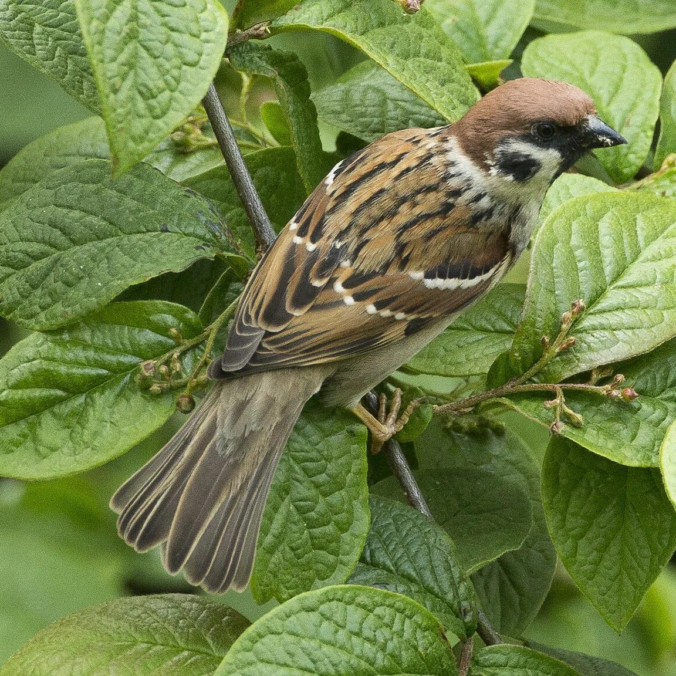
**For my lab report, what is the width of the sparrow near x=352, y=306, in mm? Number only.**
40

